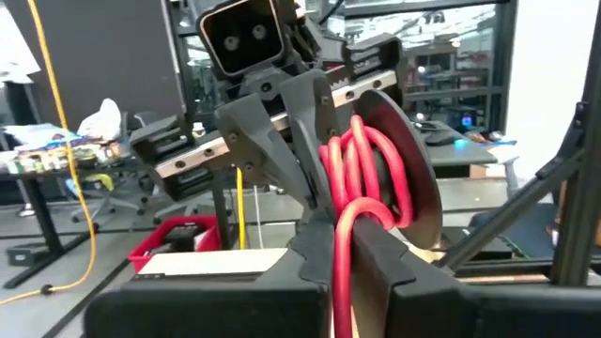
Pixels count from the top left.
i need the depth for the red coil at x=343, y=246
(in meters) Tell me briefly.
The depth is 0.08 metres.
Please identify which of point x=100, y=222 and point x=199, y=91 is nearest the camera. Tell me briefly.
Point x=100, y=222 is nearer the lens.
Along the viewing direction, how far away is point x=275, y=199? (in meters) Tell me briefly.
3.08 metres from the camera.
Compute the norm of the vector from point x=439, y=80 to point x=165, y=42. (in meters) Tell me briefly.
About 2.93 metres.
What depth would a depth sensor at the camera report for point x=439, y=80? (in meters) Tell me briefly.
Depth: 3.44 metres.
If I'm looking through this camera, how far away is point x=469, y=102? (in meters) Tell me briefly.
I'd say 3.39 metres.
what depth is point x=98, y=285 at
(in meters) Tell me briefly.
1.91 metres, roughly.
